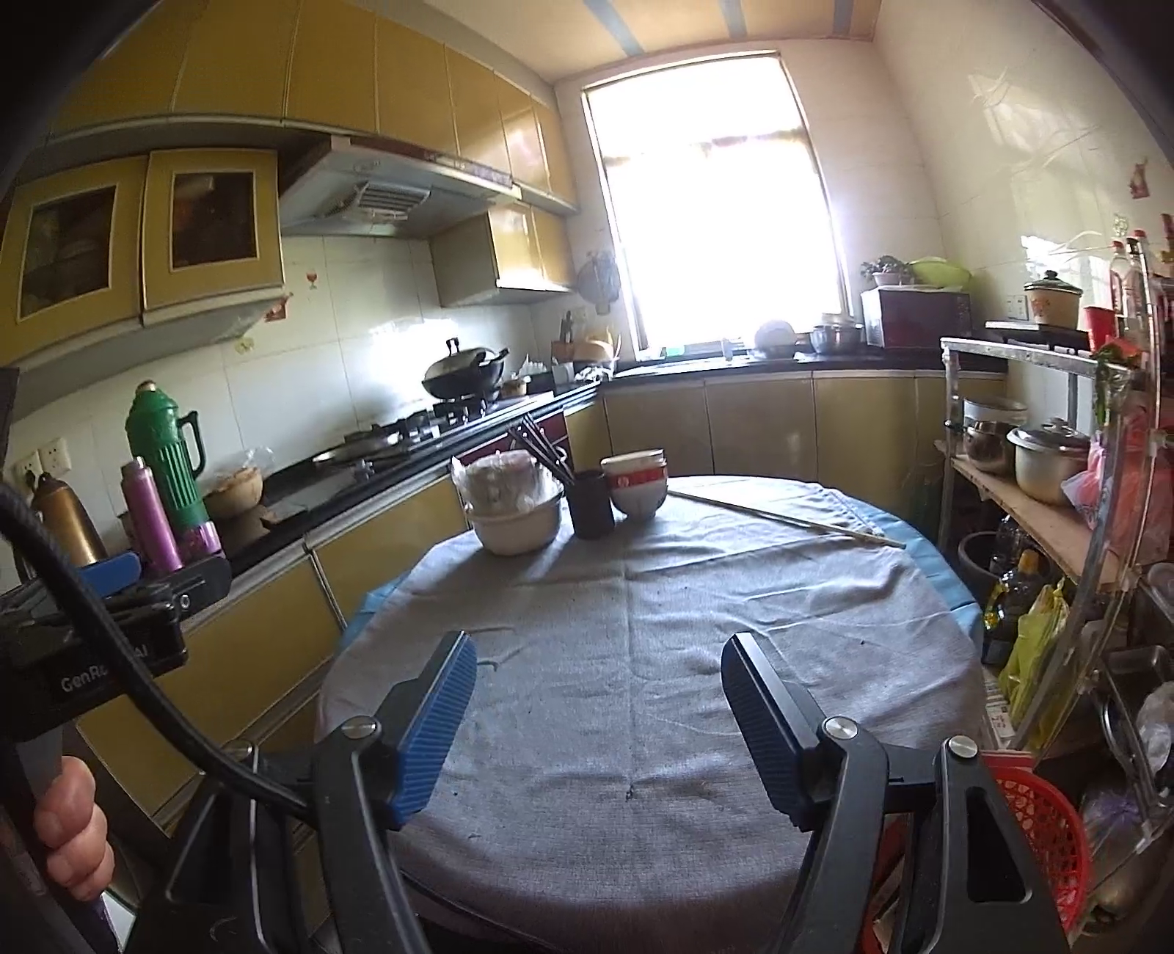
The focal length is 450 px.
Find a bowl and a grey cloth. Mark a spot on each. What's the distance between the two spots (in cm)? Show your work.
Bowl: at (507, 534), depth ~ 74.0 cm
Grey cloth: at (601, 809), depth ~ 29.2 cm
Offset in the image plane ~ 24.5 cm
Depth offset = 74.0 - 29.2 = 44.8 cm
Total distance = sqrt(offset in the image plane**2 + depth offset**2) = sqrt(24.5**2 + 44.8**2) = 51.1 cm
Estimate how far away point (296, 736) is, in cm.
59.7
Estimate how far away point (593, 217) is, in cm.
201.3
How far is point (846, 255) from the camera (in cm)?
166.4
